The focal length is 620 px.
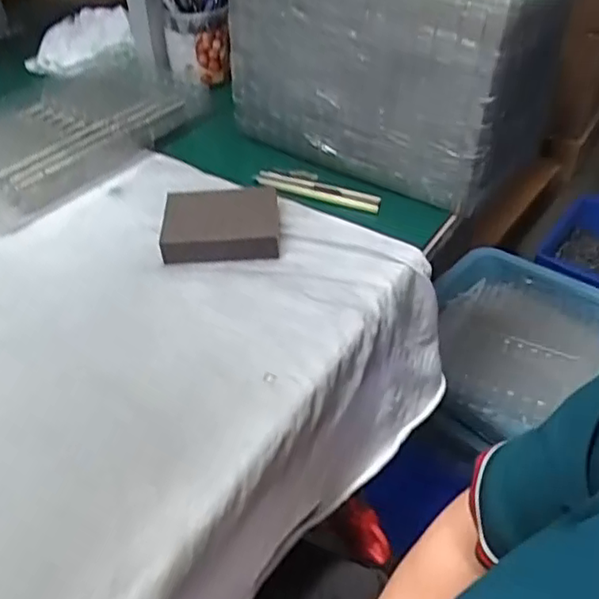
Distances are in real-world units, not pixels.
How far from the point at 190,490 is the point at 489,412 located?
1.466ft

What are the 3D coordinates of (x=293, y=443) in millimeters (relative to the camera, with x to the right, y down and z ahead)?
(-4, 94, 406)

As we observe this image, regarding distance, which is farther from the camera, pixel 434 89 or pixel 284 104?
pixel 284 104

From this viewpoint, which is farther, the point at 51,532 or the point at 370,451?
the point at 370,451

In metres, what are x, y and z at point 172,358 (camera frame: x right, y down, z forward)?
(-0.088, 0.041, 0.429)

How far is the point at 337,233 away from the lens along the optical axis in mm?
528

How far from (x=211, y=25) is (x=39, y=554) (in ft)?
1.755

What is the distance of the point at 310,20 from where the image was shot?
50.8cm

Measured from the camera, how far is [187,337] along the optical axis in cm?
44.3

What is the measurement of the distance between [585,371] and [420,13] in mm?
486

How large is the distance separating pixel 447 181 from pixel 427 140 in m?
0.044

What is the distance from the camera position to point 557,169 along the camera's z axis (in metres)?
1.759

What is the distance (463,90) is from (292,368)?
23.6 centimetres

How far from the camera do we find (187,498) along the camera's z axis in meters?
0.364

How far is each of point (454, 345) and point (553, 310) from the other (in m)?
0.188

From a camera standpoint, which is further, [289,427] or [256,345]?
[256,345]

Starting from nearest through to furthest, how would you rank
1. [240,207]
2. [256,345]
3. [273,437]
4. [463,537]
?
[463,537]
[273,437]
[256,345]
[240,207]

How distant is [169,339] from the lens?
1.453 ft

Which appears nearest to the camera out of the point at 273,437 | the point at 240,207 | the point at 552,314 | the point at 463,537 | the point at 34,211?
the point at 463,537

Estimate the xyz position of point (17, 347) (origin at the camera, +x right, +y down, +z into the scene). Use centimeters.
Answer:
(-20.4, 3.5, 45.0)

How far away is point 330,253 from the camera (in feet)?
1.698

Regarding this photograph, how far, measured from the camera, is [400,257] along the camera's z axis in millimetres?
509

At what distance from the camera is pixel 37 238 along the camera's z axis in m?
0.538
